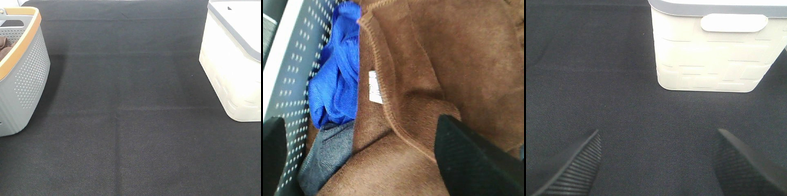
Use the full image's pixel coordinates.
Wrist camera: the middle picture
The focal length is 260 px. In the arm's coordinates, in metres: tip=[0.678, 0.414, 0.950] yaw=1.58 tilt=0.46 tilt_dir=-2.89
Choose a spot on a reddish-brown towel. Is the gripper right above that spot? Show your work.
Reddish-brown towel: pixel (445, 57)
Where the gripper would land: (372, 111)
Gap right in the image ≈ 0.070 m
Gap up in the image ≈ 0.052 m
Image right, in the arm's axes = (cos(yaw), sin(yaw)) = (cos(1.58), sin(1.58)) = (-0.009, 1.000)
Image up, in the arm's axes = (-sin(yaw), cos(yaw)) = (-1.000, -0.009)
Move = gap right · image right + gap up · image up = 0.070 · (-0.009, 1.000) + 0.052 · (-1.000, -0.009) = (-0.053, 0.070) m
Target = tip + move = (0.678, 0.414) + (-0.053, 0.070) = (0.625, 0.484) m
Distance to move = √((-0.053)² + 0.070²) = 0.088 m
Lined up (within 0.02 m)? 0.088 ≥ 0.02, so no
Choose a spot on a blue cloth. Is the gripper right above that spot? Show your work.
Blue cloth: pixel (340, 72)
Where the gripper would land: (372, 111)
Gap right in the image ≈ -0.036 m
Gap up in the image ≈ 0.037 m
Image right, in the arm's axes = (cos(yaw), sin(yaw)) = (cos(1.58), sin(1.58)) = (-0.009, 1.000)
Image up, in the arm's axes = (-sin(yaw), cos(yaw)) = (-1.000, -0.009)
Move = gap right · image right + gap up · image up = -0.036 · (-0.009, 1.000) + 0.037 · (-1.000, -0.009) = (-0.037, -0.036) m
Target = tip + move = (0.678, 0.414) + (-0.037, -0.036) = (0.641, 0.378) m
Distance to move = √((-0.037)² + (-0.036)²) = 0.052 m
Lined up (within 0.02 m)? 0.052 ≥ 0.02, so no
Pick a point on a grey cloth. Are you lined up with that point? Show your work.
Grey cloth: pixel (327, 149)
Where the gripper would land: (372, 111)
Gap right in the image ≈ -0.044 m
Gap up in the image ≈ -0.039 m
Image right, in the arm's axes = (cos(yaw), sin(yaw)) = (cos(1.58), sin(1.58)) = (-0.009, 1.000)
Image up, in the arm's axes = (-sin(yaw), cos(yaw)) = (-1.000, -0.009)
Move = gap right · image right + gap up · image up = -0.044 · (-0.009, 1.000) + (-0.039) · (-1.000, -0.009) = (0.039, -0.044) m
Target = tip + move = (0.678, 0.414) + (0.039, -0.044) = (0.717, 0.370) m
Distance to move = √(0.039² + (-0.044)²) = 0.059 m
Lined up (within 0.02 m)? 0.059 ≥ 0.02, so no
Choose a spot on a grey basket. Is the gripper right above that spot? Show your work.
Grey basket: pixel (305, 57)
Where the gripper would land: (372, 111)
Gap right in the image ≈ -0.061 m
Gap up in the image ≈ 0.049 m
Image right, in the arm's axes = (cos(yaw), sin(yaw)) = (cos(1.58), sin(1.58)) = (-0.009, 1.000)
Image up, in the arm's axes = (-sin(yaw), cos(yaw)) = (-1.000, -0.009)
Move = gap right · image right + gap up · image up = -0.061 · (-0.009, 1.000) + 0.049 · (-1.000, -0.009) = (-0.048, -0.061) m
Target = tip + move = (0.678, 0.414) + (-0.048, -0.061) = (0.630, 0.353) m
Distance to move = √((-0.048)² + (-0.061)²) = 0.078 m
Lined up (within 0.02 m)? 0.078 ≥ 0.02, so no
